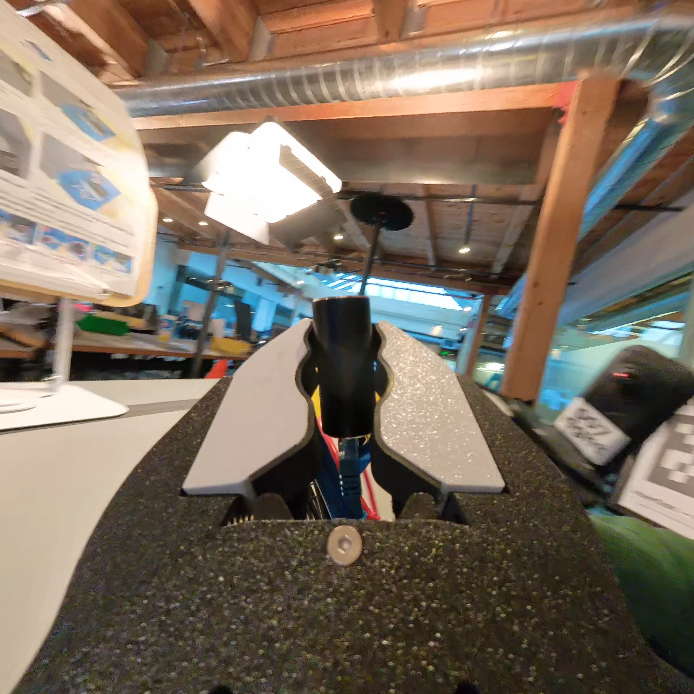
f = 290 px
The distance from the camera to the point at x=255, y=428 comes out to 7.5cm.
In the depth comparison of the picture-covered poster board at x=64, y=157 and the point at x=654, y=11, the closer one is the picture-covered poster board at x=64, y=157.
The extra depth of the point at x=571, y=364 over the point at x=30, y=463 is 409.8cm.
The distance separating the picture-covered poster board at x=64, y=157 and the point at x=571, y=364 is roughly 546.7cm.
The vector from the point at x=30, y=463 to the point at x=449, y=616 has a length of 36.6cm.
